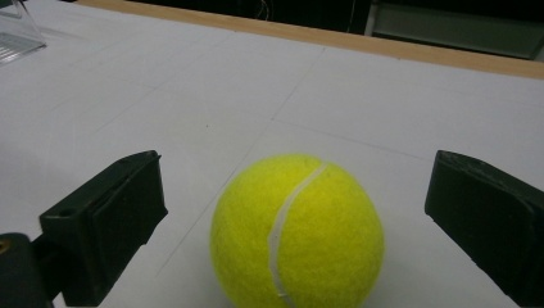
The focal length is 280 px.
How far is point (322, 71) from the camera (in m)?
0.275
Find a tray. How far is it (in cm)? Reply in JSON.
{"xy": [16, 32], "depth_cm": 30.0}
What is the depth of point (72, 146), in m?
0.201
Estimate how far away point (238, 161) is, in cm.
18.8
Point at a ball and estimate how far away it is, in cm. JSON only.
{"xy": [298, 234], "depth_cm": 8.1}
